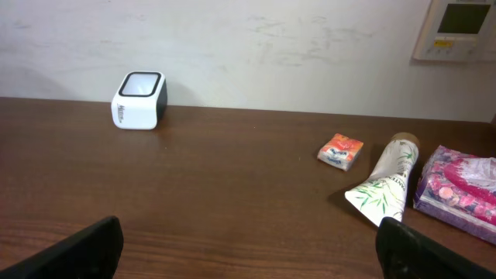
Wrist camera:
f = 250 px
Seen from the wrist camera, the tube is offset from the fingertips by 165 mm to the right.
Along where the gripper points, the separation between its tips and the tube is 186 mm.
